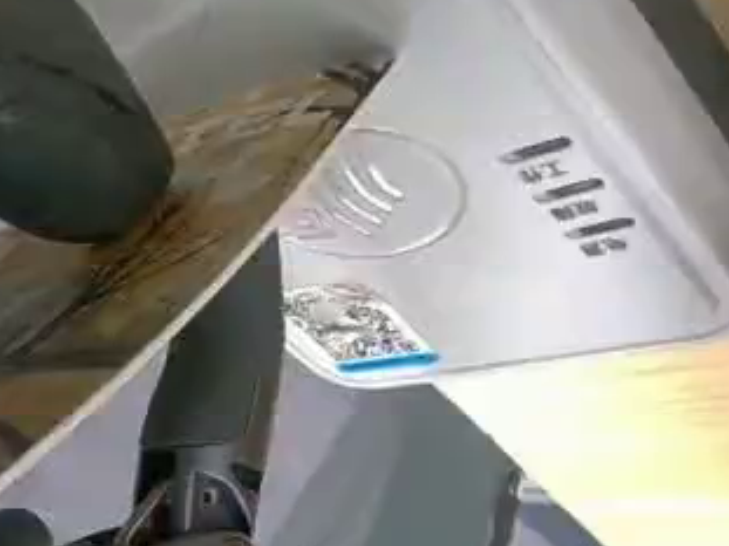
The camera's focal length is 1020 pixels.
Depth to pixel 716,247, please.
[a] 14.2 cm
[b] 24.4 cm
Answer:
a
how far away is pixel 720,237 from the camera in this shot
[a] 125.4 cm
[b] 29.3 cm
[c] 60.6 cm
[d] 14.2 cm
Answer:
d
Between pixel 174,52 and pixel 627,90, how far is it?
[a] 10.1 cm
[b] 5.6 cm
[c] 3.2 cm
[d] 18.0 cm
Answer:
b
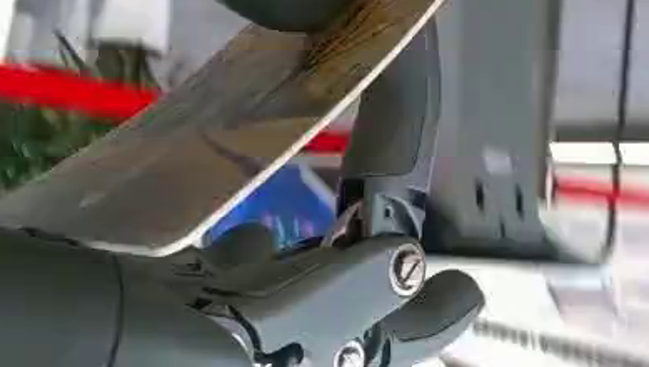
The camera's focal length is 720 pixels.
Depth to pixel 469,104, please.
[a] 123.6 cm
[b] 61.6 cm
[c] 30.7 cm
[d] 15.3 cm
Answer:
a
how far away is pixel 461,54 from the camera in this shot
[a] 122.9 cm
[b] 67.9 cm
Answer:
a
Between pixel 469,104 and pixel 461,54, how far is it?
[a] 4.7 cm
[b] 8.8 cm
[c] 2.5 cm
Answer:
b
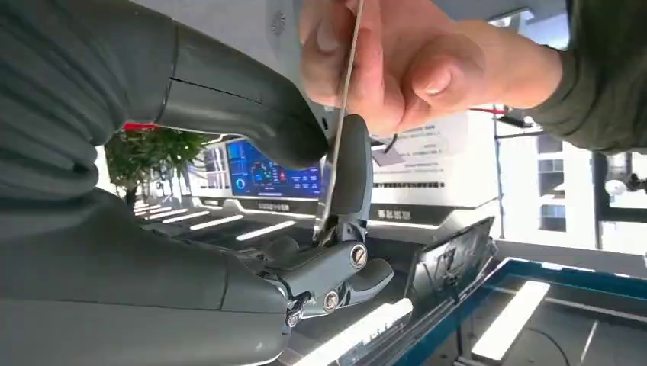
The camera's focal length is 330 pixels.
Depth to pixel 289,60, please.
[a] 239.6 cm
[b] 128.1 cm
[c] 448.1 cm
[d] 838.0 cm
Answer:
b
